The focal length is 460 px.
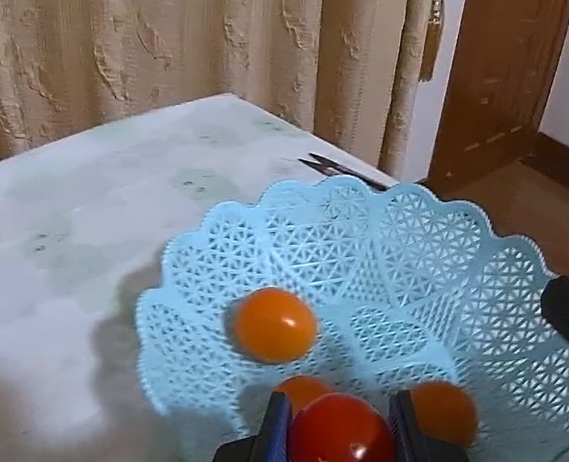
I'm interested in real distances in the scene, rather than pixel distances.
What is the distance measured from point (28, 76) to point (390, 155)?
0.787m

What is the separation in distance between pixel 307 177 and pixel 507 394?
0.837 ft

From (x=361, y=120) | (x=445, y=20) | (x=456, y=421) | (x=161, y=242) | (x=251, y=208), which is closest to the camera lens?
(x=456, y=421)

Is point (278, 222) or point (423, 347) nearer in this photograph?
point (423, 347)

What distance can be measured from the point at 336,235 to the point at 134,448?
17.3 centimetres

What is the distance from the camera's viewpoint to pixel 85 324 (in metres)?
0.257

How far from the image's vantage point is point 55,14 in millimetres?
555

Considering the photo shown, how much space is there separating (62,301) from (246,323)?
0.446 ft

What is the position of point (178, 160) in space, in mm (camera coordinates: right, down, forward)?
(-99, -67, 416)

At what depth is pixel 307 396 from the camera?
7.02 inches

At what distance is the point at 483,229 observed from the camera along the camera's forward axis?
259 mm

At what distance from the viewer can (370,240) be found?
0.938ft

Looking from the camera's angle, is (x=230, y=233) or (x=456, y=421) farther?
(x=230, y=233)

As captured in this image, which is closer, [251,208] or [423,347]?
[423,347]

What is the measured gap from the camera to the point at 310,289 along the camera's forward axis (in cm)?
27.5

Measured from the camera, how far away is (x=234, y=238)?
26.3cm

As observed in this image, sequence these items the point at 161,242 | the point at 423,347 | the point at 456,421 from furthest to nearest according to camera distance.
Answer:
the point at 161,242, the point at 423,347, the point at 456,421

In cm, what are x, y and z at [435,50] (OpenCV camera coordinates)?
(41.3, -52.6, 118.8)

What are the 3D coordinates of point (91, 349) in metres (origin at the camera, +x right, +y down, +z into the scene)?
(-0.114, 0.065, 0.243)

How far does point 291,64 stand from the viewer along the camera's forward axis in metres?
0.815

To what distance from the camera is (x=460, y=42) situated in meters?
1.316

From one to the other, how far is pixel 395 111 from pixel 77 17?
0.693 meters

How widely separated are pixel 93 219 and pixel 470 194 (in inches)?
71.28
